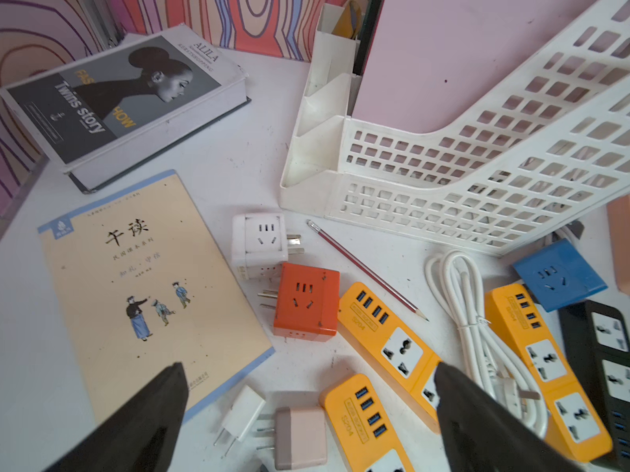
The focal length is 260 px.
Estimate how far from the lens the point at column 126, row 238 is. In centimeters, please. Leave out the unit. 30.6
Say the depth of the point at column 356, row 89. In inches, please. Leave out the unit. 14.1
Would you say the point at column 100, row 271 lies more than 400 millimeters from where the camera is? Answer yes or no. No
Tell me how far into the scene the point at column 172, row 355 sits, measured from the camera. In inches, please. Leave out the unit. 10.4
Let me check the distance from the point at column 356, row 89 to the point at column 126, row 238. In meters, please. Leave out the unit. 0.343
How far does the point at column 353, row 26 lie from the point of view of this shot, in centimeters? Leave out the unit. 40.2
